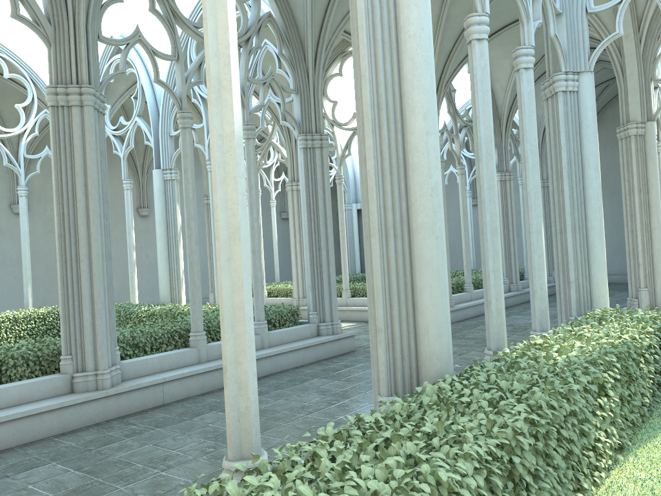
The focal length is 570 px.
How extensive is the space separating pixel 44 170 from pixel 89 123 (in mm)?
14139

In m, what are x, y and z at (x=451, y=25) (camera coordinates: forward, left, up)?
(13.32, -2.82, 5.17)

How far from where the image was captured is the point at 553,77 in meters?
7.69

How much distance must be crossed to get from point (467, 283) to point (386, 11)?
12270 mm

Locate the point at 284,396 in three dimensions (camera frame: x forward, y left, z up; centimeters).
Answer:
(754, 60, -195)

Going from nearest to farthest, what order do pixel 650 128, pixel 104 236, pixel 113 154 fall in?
pixel 104 236 → pixel 650 128 → pixel 113 154

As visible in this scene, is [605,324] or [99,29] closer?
[605,324]

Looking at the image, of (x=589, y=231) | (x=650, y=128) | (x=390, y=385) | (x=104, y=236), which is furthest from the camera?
(x=650, y=128)

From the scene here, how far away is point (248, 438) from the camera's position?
2.92 m

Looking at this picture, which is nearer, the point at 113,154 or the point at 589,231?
the point at 589,231

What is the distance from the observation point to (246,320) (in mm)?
2926

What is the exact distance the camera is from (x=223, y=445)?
18.6ft

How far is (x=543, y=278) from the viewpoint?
653 centimetres

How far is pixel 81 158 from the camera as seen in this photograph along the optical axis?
698cm

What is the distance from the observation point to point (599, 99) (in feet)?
73.4

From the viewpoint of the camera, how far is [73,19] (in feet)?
23.3

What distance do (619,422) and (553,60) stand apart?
5.12 meters

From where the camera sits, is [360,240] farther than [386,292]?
Yes

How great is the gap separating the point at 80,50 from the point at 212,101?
5128 millimetres

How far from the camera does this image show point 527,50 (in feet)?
21.4

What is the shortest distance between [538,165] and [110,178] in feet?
59.6

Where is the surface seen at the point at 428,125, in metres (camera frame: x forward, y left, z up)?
(4.05, -0.70, 0.87)

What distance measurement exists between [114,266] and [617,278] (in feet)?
64.8
